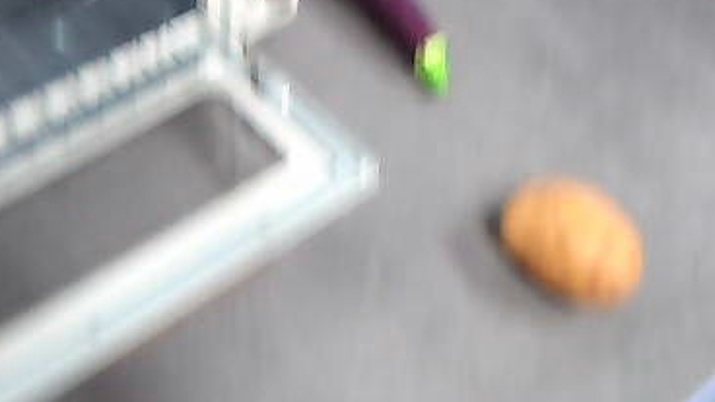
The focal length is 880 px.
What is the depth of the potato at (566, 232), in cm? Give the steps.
Real span ≈ 9.7 cm
Endpoints: (521, 187), (628, 294)
Apparent span = √((628 - 521)² + (294 - 187)²) = 151 px
Distance = focal length × real span / apparent span = 880 × 9.7 / 151 = 56.5 cm
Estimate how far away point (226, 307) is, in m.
0.56
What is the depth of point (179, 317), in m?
0.55
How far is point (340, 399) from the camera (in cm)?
53.3
